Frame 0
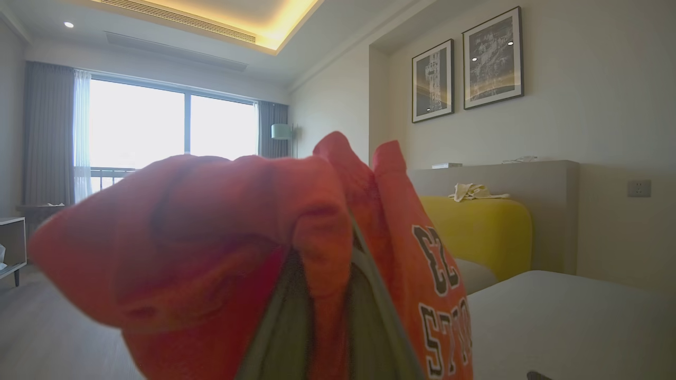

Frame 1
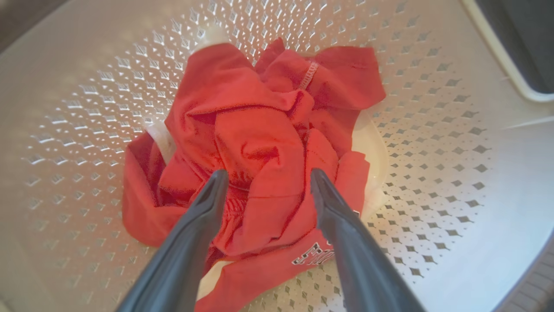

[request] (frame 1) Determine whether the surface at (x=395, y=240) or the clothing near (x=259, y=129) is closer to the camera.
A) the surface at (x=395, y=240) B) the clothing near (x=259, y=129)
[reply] B
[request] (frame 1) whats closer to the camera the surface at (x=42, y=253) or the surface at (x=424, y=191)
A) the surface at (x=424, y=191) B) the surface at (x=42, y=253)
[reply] B
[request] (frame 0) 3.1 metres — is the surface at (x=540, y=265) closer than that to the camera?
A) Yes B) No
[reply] A
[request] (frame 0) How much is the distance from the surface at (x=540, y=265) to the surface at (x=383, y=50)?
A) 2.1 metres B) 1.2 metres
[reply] A
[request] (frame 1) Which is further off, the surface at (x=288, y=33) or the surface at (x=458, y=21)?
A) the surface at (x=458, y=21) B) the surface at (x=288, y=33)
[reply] B
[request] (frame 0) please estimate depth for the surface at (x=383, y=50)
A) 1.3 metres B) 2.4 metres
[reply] B
